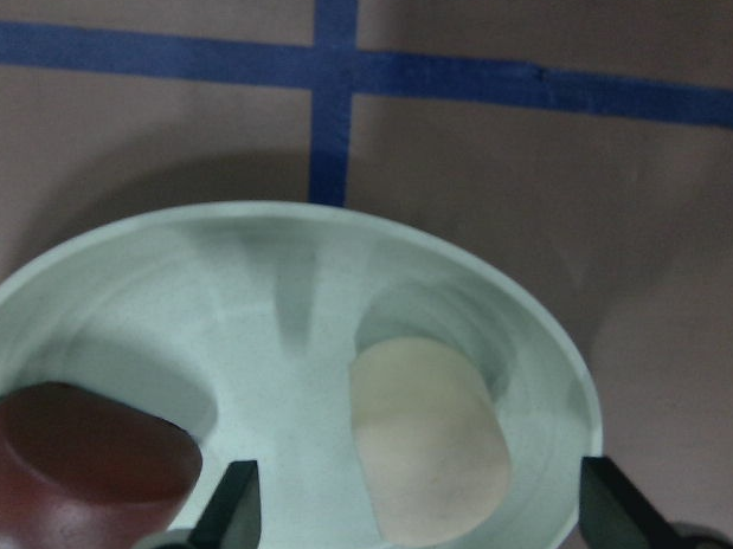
sensor-to-point 641,465 distance: 21.1 cm
sensor-to-point 641,449 distance: 20.6 cm
point 641,465 to point 371,382 straight line: 12.8 cm
camera-to-point 371,382 distance: 15.4 cm
measured depth of point 219,522: 11.6 cm
est. distance point 219,522 to point 732,163: 15.8 cm
